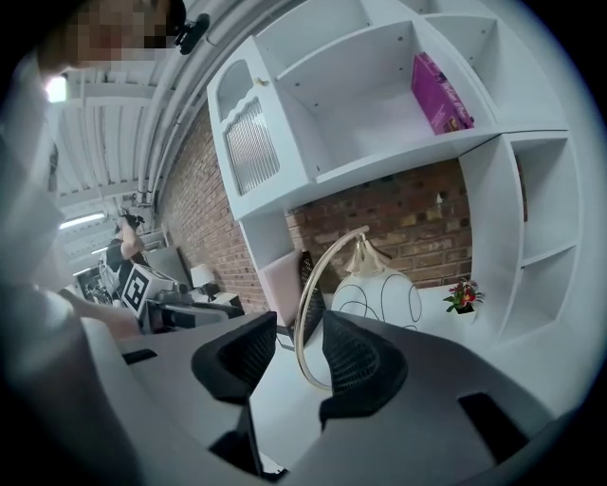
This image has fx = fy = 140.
Estimate, in the real 3D scene, the distance from the spot at pixel column 301, row 128 to the spot at pixel column 334, row 270. (in m)
Answer:
0.593
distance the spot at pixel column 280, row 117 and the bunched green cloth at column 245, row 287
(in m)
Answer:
Not found.
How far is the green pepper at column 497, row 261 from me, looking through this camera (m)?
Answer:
Green pepper not found.
